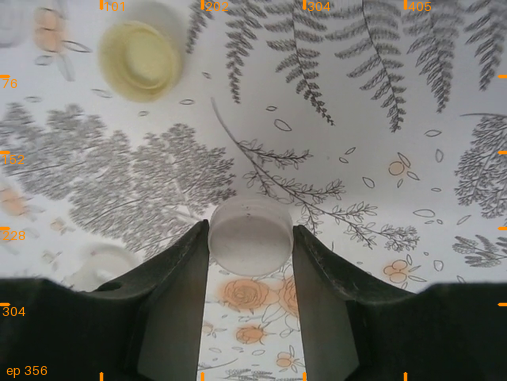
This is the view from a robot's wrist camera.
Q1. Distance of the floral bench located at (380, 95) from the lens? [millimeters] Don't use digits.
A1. one hundred thirty-three millimetres

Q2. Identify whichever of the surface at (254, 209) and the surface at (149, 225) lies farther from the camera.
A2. the surface at (149, 225)

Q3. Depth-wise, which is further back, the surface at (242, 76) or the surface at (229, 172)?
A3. the surface at (229, 172)

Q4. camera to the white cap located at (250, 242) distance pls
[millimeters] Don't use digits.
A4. one hundred thirty-seven millimetres

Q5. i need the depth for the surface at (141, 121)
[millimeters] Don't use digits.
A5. one hundred forty-four millimetres

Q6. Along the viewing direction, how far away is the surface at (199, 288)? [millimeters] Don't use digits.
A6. one hundred twenty millimetres

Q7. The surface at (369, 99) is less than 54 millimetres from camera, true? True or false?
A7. false

